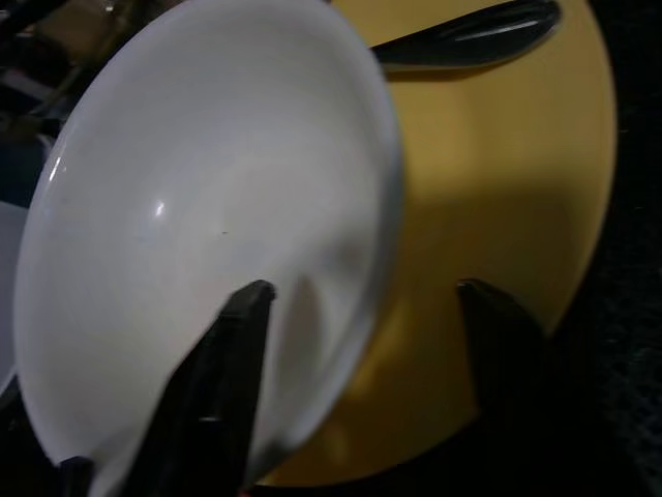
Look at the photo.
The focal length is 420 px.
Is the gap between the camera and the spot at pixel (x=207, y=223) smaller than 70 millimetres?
no
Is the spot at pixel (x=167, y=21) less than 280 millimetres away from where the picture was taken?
yes
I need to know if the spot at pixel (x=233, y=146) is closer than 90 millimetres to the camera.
no
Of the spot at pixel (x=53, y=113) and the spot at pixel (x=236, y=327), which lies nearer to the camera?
The spot at pixel (x=236, y=327) is closer.
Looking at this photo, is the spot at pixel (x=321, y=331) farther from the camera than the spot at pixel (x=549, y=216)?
yes
